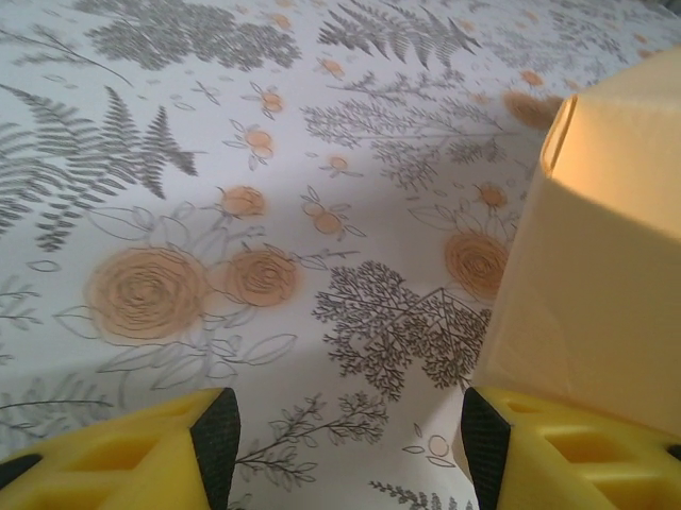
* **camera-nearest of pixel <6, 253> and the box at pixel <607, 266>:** the box at pixel <607, 266>
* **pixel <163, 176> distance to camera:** 18.1 cm
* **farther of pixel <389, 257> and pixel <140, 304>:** pixel <389, 257>
